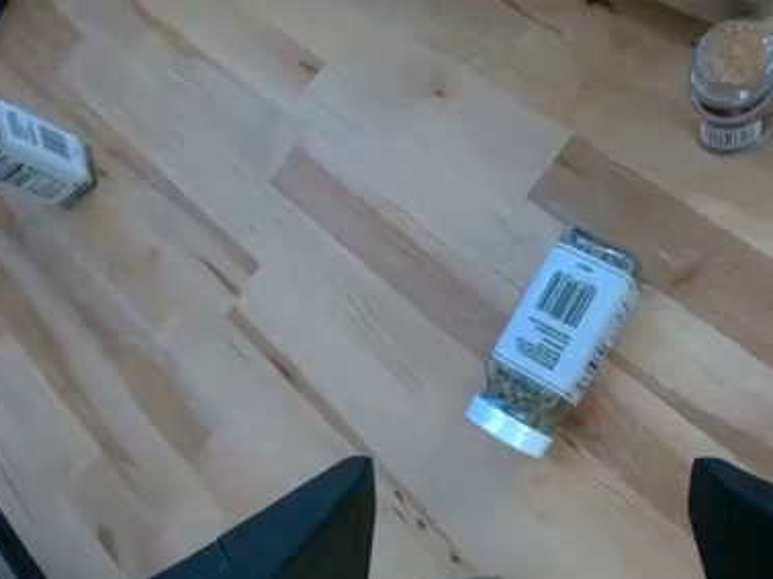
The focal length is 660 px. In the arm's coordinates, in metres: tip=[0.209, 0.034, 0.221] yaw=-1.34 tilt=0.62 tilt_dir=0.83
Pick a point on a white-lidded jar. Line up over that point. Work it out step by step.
White-lidded jar: pixel (555, 336)
Where the gripper would land: (675, 473)
Gap right in the image ≈ -0.048 m
Gap up in the image ≈ 0.064 m
Image right, in the arm's axes = (cos(yaw), sin(yaw)) = (cos(-1.34), sin(-1.34)) = (0.229, -0.973)
Image up, in the arm's axes = (-sin(yaw), cos(yaw)) = (0.973, 0.229)
Move = gap right * image right + gap up * image up = -0.048 * (0.229, -0.973) + 0.064 * (0.973, 0.229) = (0.051, 0.061) m
Goal = tip + move = (0.209, 0.034) + (0.051, 0.061) = (0.260, 0.095) m
Length of the move = sqrt(0.051^2 + 0.061^2) = 0.080 m
Lined up already (within 0.02 m)? 0.080 >= 0.02, so no
